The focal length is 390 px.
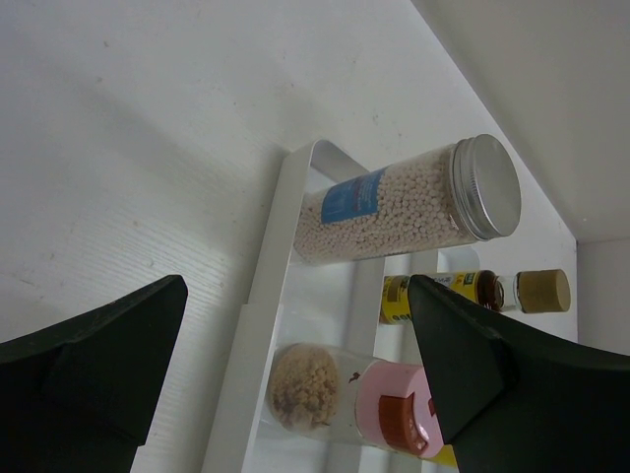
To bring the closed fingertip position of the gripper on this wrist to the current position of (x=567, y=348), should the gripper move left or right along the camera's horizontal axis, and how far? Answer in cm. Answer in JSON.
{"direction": "right", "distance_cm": 5.7}

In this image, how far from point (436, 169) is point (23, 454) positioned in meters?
0.198

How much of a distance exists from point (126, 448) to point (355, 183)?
19.4 cm

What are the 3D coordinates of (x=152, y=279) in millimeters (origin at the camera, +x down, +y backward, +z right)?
(22, -228, -93)

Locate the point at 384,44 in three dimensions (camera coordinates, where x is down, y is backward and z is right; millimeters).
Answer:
(-221, -428, 86)

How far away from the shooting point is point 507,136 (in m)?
0.640

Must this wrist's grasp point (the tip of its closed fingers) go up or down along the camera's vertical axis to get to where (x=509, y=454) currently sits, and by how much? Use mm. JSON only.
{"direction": "down", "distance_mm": 27}

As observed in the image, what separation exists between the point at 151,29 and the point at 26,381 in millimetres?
249

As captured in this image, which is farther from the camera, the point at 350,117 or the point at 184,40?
the point at 350,117

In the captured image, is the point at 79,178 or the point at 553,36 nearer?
the point at 79,178

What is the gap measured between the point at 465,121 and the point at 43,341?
570mm

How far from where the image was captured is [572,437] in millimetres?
61

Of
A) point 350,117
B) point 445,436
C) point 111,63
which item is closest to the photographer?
point 445,436

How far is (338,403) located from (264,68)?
0.831 ft

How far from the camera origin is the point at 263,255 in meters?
0.273

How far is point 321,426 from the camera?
0.231 m

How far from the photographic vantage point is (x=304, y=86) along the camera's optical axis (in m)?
0.335

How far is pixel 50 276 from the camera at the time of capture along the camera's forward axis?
19.5 centimetres

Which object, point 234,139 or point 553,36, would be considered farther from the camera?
point 553,36

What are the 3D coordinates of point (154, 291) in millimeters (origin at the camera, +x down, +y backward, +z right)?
(16, -124, -50)

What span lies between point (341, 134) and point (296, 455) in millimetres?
270

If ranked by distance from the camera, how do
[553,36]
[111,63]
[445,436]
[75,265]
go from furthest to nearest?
[553,36]
[111,63]
[75,265]
[445,436]

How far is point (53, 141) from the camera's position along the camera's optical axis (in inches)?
8.00

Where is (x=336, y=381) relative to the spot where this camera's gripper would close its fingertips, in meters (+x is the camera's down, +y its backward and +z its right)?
(0.066, -0.078, 0.022)

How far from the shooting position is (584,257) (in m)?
0.871

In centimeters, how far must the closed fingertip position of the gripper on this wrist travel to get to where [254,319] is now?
10.6

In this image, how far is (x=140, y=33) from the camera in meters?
0.243
